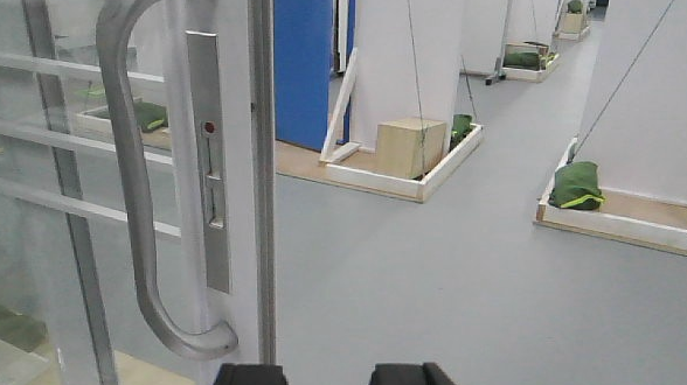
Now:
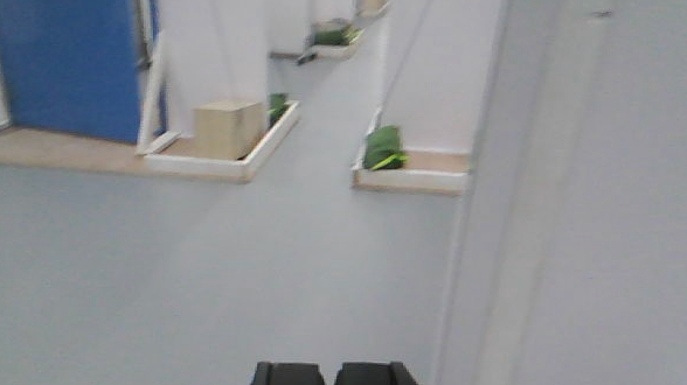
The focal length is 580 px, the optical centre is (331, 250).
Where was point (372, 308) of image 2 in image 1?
[544, 365]
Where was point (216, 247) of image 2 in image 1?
[382, 268]
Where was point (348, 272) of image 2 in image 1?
[521, 318]
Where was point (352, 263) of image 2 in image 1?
[525, 308]
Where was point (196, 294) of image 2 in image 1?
[358, 314]
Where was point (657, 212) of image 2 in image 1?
out of view
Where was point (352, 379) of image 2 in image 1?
on the gripper
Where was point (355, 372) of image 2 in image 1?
on the gripper
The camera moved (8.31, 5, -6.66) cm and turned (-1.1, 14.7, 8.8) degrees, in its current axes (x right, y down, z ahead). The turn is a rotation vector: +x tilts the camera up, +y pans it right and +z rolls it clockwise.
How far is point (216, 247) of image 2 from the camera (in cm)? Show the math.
Match in image 1: (382, 268)
Lens distortion: small
Without the rotation = (382, 268) rotated by (1.1, -14.7, -8.8) degrees = (234, 260)
Shift in x = 234 − 216 = 18 px
Pixels from centre = 234 − 331 = -97 px
Depth = (focal length × move right − pixels from centre × move ahead) / shift = (580 × 8.31 − (-97) × (-6.66)) / 18 = (4819.8 − 646.02) / 18 = 4173.78 / 18 = 231.9 cm
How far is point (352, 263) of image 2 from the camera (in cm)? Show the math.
Match in image 1: (525, 308)
Lens distortion: small
Without the rotation = (525, 308) rotated by (1.1, -14.7, -8.8) degrees = (375, 276)
Shift in x = 375 − 352 = 23 px
Pixels from centre = 375 − 331 = 44 px
Depth = (focal length × move right − pixels from centre × move ahead) / shift = (580 × 8.31 − 44 × (-6.66)) / 23 = (4819.8 − (-293.04)) / 23 = 5112.84 / 23 = 222.3 cm
